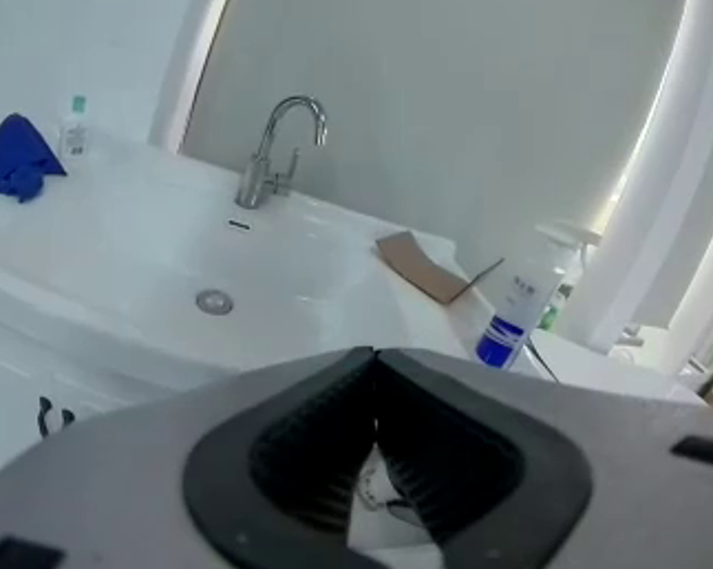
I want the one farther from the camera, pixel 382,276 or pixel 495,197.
Pixel 495,197 is the more distant one.
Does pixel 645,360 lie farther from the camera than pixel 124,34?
yes
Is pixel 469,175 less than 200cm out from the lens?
yes
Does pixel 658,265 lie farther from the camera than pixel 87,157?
yes
